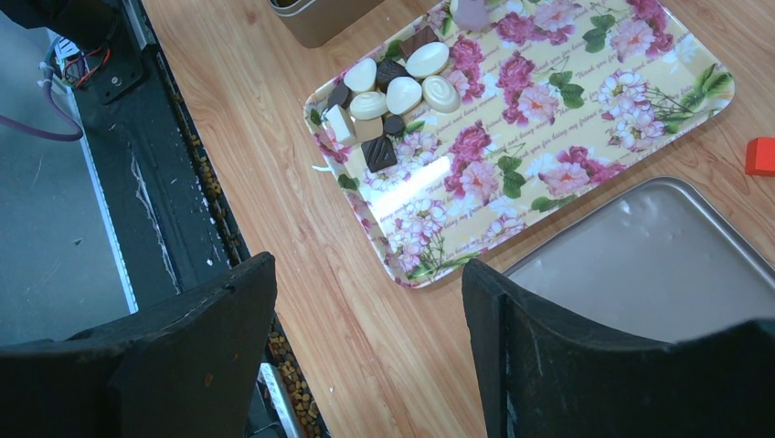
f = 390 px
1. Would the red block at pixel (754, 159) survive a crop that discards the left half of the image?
yes
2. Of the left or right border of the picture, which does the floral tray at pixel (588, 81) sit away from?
left
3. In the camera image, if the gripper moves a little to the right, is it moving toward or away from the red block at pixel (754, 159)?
toward
